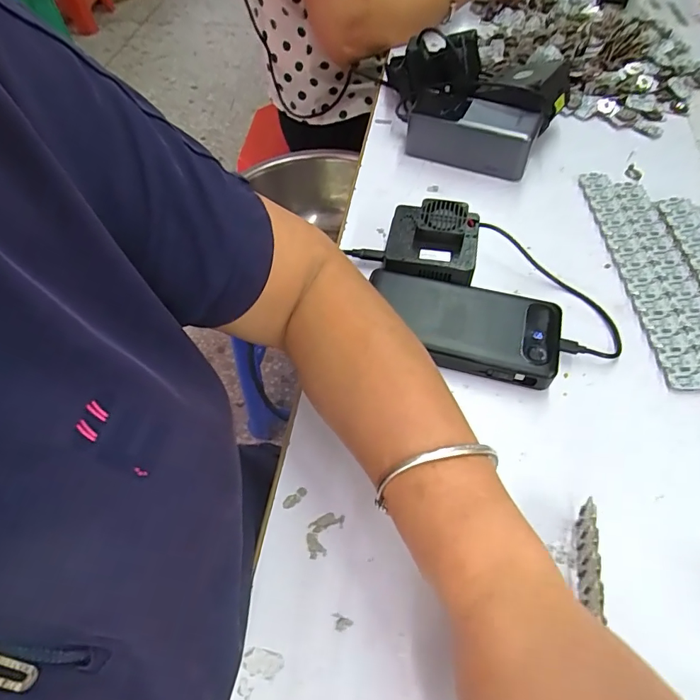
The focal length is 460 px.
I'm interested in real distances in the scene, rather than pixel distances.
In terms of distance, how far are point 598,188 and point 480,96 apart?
6.28 inches

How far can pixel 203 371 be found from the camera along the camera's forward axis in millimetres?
234

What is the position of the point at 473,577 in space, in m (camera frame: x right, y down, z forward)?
(0.052, 0.096, 0.194)

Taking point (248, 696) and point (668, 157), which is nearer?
point (248, 696)

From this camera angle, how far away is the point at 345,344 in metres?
0.256

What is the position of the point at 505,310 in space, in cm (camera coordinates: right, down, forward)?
(12.4, -3.2, 36.8)

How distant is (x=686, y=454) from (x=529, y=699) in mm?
242

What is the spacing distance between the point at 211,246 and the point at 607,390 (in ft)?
1.015

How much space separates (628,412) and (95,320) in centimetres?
35.4

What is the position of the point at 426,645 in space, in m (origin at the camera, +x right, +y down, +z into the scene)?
(0.044, 0.169, 0.263)

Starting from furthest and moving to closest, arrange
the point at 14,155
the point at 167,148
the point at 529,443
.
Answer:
the point at 529,443
the point at 167,148
the point at 14,155

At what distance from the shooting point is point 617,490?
311 millimetres

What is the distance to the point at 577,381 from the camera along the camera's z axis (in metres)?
0.359

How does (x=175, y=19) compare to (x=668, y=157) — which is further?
(x=175, y=19)

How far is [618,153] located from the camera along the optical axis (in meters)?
0.523

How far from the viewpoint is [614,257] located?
16.83 inches

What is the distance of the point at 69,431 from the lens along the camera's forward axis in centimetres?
17.0

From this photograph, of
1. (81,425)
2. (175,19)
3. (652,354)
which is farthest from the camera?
(175,19)

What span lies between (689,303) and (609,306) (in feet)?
0.207

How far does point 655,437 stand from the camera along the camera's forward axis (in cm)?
33.3

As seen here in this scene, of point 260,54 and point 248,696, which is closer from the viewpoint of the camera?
point 248,696

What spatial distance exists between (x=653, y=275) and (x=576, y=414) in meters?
0.169

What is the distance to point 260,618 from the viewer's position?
0.905 feet
